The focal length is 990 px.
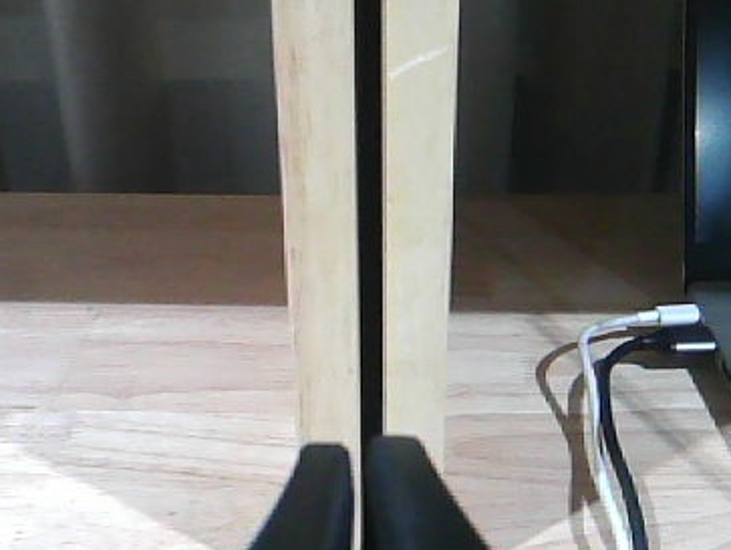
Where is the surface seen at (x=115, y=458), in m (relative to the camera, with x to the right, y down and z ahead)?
(-0.091, 0.067, 0.363)

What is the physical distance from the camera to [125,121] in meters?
0.64

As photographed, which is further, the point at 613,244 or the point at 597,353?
the point at 613,244

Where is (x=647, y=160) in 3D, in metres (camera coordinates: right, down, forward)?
(0.177, -0.072, 0.624)

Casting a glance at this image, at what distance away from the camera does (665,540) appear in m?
0.33

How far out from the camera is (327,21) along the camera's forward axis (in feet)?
0.72

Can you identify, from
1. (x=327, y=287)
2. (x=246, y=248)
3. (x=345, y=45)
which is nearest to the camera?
(x=345, y=45)

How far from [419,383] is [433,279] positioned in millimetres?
33

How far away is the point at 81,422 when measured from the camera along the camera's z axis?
15.00 inches

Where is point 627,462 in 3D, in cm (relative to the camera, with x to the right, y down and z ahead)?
(9.5, 6.8, 36.3)

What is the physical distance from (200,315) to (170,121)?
23.5 cm

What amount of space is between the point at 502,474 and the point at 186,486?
11.3 centimetres

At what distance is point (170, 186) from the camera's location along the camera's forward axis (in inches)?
25.99

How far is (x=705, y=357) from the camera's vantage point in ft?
1.37

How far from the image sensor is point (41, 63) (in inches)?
24.65

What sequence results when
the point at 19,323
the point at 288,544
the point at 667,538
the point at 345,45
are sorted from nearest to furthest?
1. the point at 288,544
2. the point at 345,45
3. the point at 667,538
4. the point at 19,323

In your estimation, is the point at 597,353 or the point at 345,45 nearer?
the point at 345,45

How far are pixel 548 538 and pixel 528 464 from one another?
0.04m

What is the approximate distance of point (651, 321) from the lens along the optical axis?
42.2cm

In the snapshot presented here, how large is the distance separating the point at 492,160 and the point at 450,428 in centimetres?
28.5

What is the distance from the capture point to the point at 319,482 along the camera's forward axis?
0.337 feet

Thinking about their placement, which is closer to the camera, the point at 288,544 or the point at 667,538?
the point at 288,544

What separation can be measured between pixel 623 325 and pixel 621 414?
4.7cm
